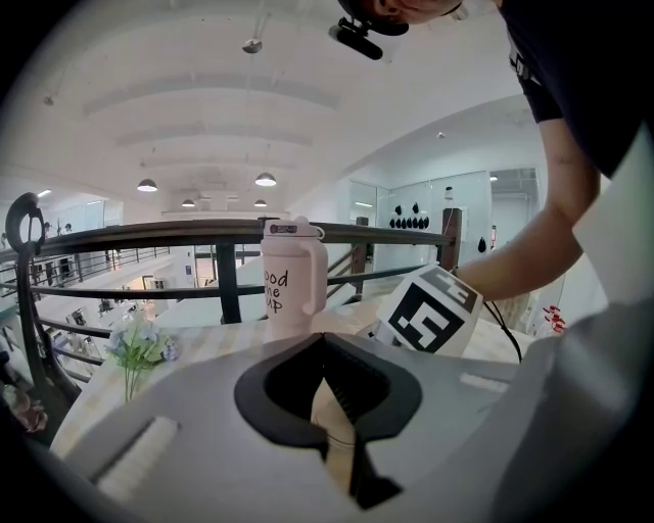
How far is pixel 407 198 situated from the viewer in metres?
3.68

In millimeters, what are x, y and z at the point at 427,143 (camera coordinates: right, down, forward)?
(2339, -2645, 2627)

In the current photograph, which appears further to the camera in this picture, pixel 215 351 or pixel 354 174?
pixel 354 174

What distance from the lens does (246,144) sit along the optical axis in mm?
3521

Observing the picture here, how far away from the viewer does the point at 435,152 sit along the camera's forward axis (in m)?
2.68

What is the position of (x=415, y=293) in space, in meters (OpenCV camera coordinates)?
(0.080, 0.030, 0.123)

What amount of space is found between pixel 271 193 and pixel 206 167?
2873 millimetres

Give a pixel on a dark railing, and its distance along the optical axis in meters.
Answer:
(204, 237), 0.418 meters

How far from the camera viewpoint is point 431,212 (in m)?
3.12

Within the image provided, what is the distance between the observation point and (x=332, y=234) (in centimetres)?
61.4

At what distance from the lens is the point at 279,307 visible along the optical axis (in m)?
0.23

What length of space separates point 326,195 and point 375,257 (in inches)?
86.55

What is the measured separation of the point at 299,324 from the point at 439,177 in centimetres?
420.6

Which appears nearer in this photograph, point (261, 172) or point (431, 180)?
point (431, 180)

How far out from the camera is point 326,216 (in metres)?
4.02

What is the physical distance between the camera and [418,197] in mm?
3387

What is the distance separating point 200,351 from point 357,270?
2488 millimetres

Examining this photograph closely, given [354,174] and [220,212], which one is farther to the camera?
[220,212]
